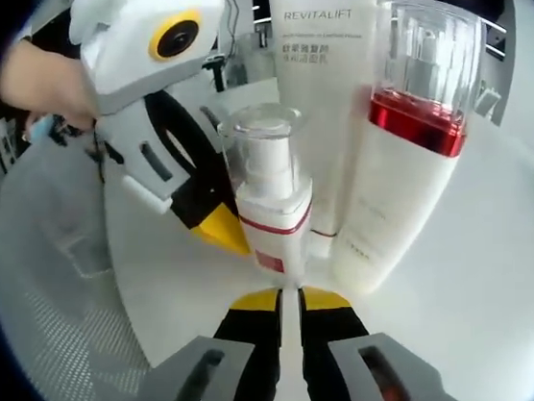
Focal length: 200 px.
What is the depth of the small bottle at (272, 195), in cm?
8.6
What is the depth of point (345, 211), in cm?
11.3
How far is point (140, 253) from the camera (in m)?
0.16
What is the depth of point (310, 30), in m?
0.06
